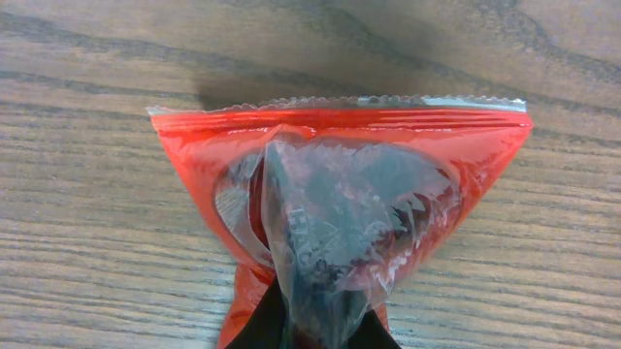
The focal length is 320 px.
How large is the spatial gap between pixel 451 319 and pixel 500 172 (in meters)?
0.065

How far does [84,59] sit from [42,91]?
24 mm

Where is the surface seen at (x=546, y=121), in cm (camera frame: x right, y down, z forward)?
(9.8, -2.3, 13.1)

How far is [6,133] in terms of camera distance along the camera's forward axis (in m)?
0.140

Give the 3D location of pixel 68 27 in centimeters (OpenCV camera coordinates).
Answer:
(-11.0, -6.6, 14.0)

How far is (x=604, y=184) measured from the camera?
130 millimetres

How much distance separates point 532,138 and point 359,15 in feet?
0.295

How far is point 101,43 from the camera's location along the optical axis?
13.9 cm

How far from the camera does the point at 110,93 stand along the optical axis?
0.454 ft

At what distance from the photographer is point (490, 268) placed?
0.429 feet

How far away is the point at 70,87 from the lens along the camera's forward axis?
0.456 ft

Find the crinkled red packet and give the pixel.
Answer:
[339, 174]

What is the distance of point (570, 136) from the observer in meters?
0.131

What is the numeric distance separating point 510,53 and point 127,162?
172mm

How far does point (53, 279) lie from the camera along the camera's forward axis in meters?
0.138
